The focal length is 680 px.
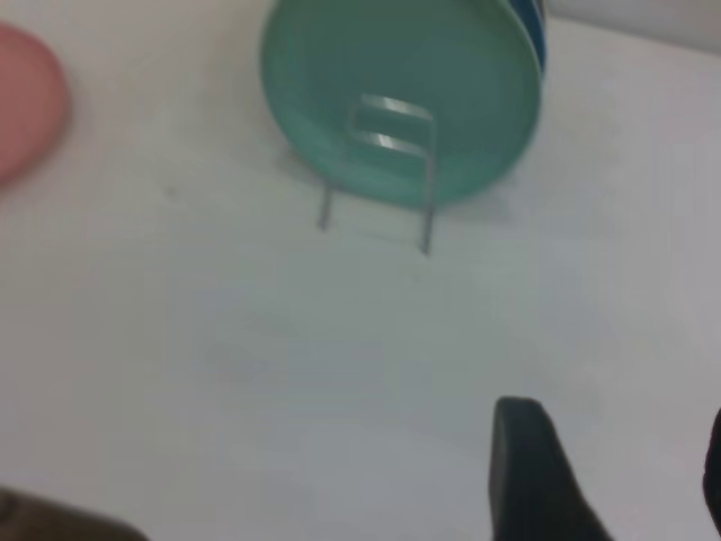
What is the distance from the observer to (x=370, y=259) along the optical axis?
52.8 centimetres

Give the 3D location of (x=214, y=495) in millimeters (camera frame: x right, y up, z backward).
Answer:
(-86, -135, -424)

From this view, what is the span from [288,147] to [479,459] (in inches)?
11.72

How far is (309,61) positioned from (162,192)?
0.15 m

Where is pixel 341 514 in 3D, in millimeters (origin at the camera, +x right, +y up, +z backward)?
(-8, -147, -424)

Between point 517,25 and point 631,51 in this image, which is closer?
point 517,25

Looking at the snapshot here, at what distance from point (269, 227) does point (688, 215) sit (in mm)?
351

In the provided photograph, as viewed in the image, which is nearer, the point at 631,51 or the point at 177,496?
the point at 177,496

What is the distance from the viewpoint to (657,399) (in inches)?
19.12

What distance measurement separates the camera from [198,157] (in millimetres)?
566

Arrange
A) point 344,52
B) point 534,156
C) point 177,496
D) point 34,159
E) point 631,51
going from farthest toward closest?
point 631,51, point 534,156, point 34,159, point 344,52, point 177,496

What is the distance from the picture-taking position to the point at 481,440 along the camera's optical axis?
1.501 feet

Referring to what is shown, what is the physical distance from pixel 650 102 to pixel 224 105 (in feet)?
1.30

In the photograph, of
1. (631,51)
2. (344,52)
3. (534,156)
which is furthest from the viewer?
(631,51)

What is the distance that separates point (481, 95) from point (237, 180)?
204 mm

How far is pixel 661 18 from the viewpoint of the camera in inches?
27.36

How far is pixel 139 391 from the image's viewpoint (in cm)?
45.5

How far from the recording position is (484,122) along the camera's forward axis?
502 mm

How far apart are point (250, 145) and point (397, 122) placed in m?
0.13

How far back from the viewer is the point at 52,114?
56.1 centimetres

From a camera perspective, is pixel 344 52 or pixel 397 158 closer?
pixel 344 52

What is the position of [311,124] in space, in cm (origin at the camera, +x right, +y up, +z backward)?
(-3.4, 11.8, -53.3)

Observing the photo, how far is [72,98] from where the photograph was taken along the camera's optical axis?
588mm
